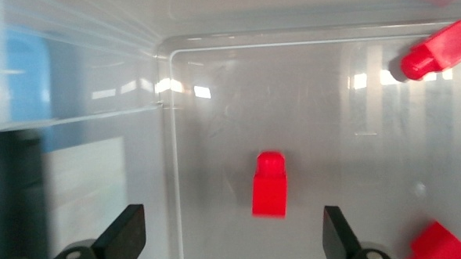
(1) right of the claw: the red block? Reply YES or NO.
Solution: YES.
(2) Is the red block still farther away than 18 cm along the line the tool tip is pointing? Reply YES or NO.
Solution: NO.
